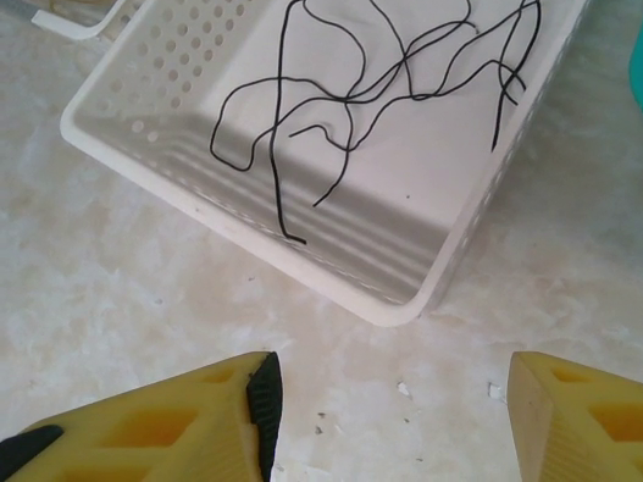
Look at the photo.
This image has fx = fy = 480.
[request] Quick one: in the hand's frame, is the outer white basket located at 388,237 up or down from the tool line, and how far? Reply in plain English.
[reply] The gripper's vertical error to the outer white basket located at 388,237, expressed in its own frame, is 8.5 centimetres down.
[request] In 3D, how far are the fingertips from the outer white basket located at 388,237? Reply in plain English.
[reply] The outer white basket located at 388,237 is located 21.2 centimetres from the end effector's fingertips.
